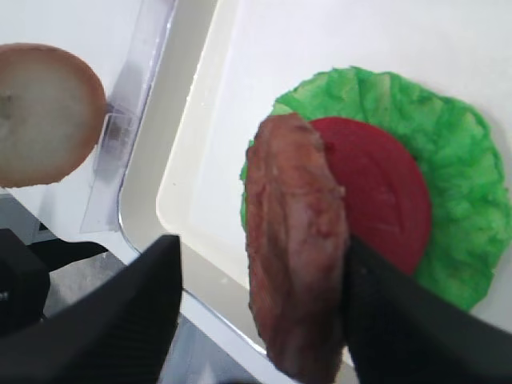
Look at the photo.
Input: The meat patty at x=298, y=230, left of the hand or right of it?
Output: Right for the meat patty at x=298, y=230.
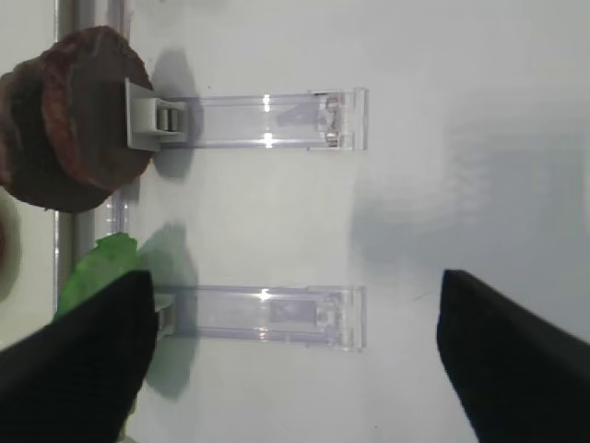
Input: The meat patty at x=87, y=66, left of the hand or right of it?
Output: Left for the meat patty at x=87, y=66.
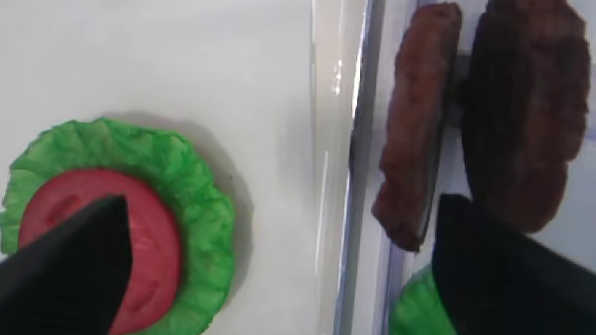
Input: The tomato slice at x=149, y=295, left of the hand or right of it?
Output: Left for the tomato slice at x=149, y=295.
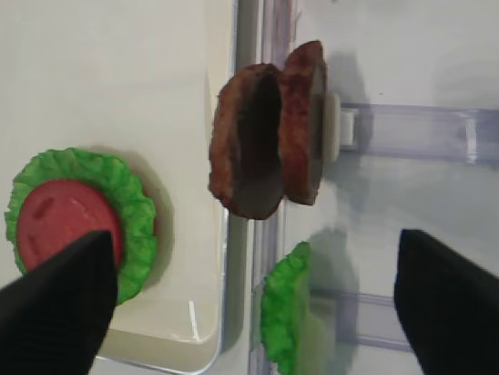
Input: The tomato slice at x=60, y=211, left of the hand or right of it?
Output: Left for the tomato slice at x=60, y=211.
